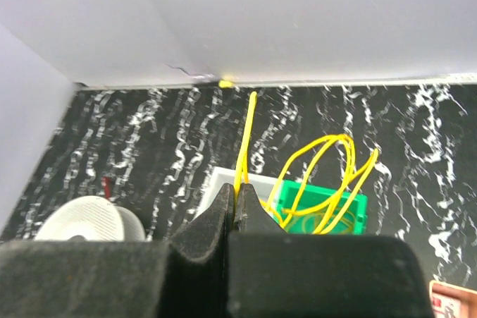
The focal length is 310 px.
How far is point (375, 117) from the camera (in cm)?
55.3
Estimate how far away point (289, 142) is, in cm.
57.9
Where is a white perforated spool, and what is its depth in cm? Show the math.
Position in the image: (87, 217)
Endpoints: (47, 218), (137, 218)
Size in the image = 137 - 47 = 90 px
Physical size ≈ 16.3 cm
Distance from the camera = focal length · physical size / size in the image = 310 · 16.3 / 90 = 56.1 cm
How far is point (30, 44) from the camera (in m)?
0.74
